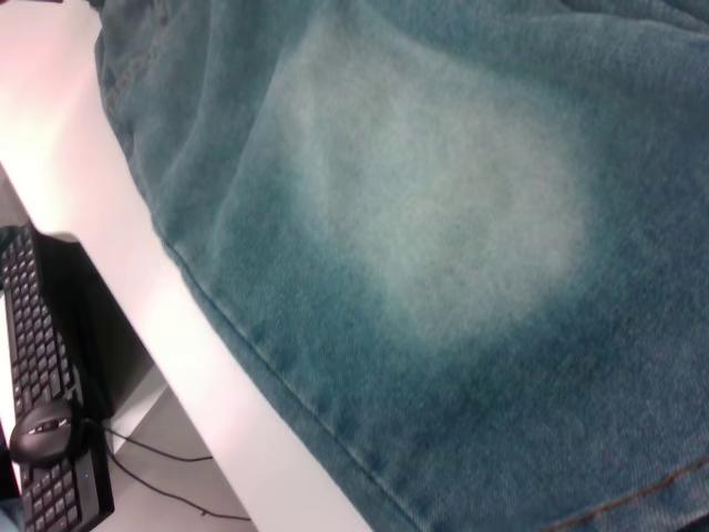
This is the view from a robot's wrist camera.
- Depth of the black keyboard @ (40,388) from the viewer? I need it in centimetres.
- 77.0 centimetres
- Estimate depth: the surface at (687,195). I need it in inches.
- 7.9 inches
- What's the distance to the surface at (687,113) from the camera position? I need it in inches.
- 8.2 inches
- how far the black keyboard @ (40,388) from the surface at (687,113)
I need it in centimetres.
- 75.2 centimetres
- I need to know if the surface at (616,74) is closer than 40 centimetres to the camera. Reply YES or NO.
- YES
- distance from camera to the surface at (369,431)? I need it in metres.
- 0.247 metres
